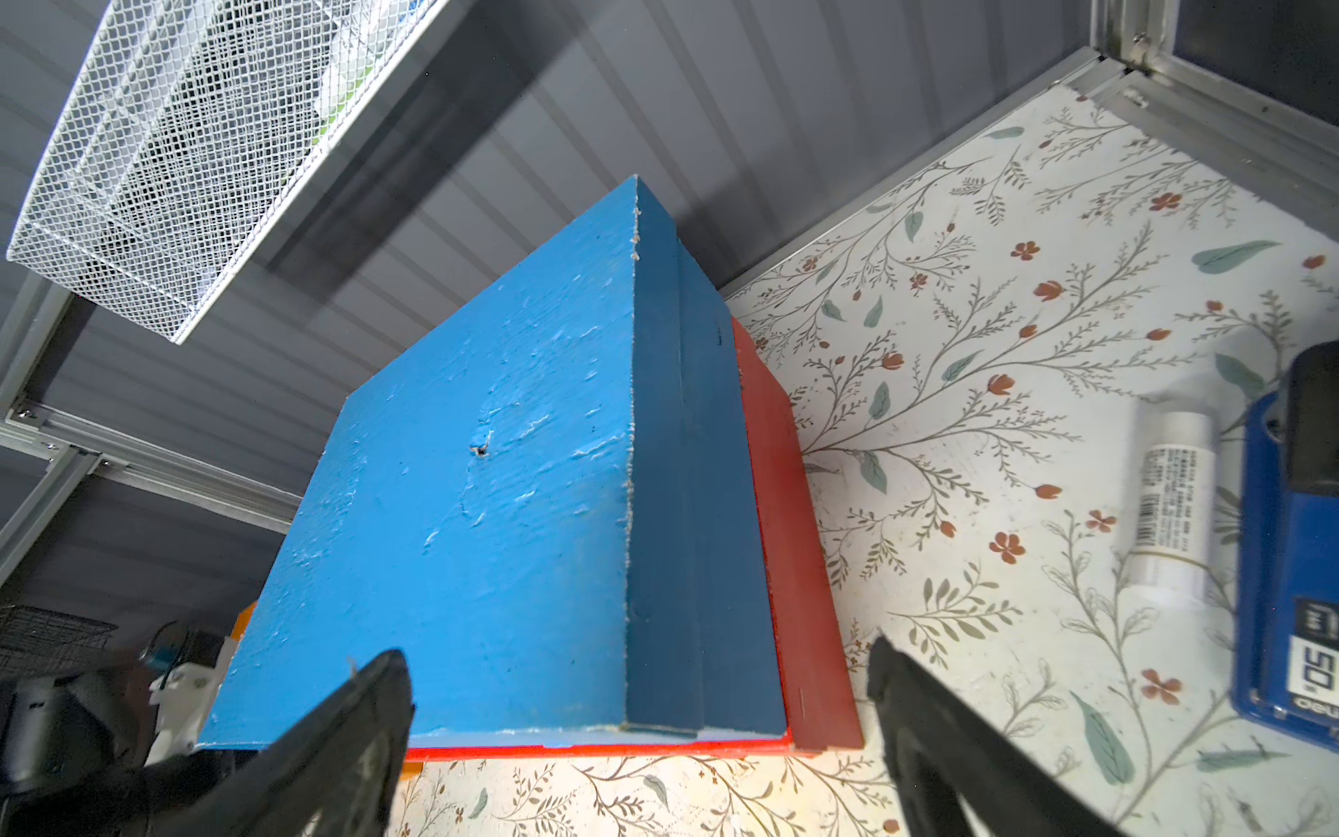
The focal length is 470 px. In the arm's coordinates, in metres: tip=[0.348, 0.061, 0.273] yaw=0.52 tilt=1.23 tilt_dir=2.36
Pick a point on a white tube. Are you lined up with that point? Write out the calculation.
White tube: at (1169, 559)
Going straight down, the gripper lands at: (932, 767)
Gap right in the picture ≈ 0.133 m
Gap up in the picture ≈ 0.071 m
Picture right, in the arm's axes = (cos(yaw), sin(yaw)) = (cos(0.52), sin(0.52)) = (0.868, 0.497)
Picture up, in the arm's axes = (-sin(yaw), cos(yaw)) = (-0.497, 0.868)
Move = gap right · picture right + gap up · picture up = 0.133 · (0.868, 0.497) + 0.071 · (-0.497, 0.868) = (0.080, 0.128) m
New position = tip + move = (0.348, 0.061) + (0.080, 0.128) = (0.428, 0.189) m
Distance to move = √(0.080² + 0.128²) = 0.151 m
Lined up (within 0.02 m)? 0.151 ≥ 0.02, so no
